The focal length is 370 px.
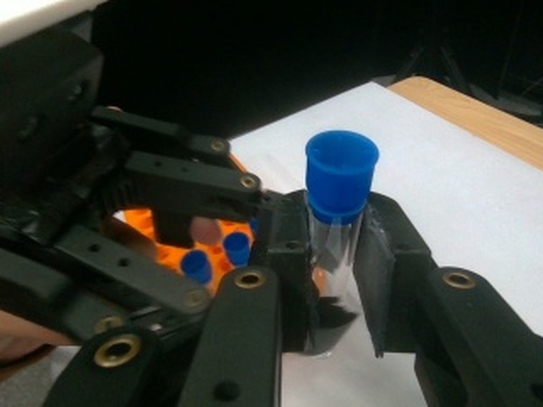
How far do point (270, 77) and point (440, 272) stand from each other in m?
1.154

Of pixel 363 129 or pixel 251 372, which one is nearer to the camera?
pixel 251 372

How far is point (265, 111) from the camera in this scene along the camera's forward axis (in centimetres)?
119.7

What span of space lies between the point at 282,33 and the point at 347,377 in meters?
1.052

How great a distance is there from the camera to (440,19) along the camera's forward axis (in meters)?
1.357

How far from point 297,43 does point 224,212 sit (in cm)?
112.7

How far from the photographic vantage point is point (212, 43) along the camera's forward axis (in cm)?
98.7

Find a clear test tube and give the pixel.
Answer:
(336, 272)

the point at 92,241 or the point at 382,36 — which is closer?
the point at 92,241

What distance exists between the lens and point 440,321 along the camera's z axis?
2.34 inches

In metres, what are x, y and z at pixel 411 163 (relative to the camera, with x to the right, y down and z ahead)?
(0.164, -0.047, 0.421)

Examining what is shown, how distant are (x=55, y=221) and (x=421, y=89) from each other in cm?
58.4

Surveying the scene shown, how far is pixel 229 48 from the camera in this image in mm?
1022

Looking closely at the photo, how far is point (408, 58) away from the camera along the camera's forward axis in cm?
147.1

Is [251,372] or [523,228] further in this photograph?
[523,228]

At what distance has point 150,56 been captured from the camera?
914 millimetres

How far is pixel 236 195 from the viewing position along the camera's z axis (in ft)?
0.474

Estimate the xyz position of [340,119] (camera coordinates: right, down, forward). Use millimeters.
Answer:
(98, -119, 516)
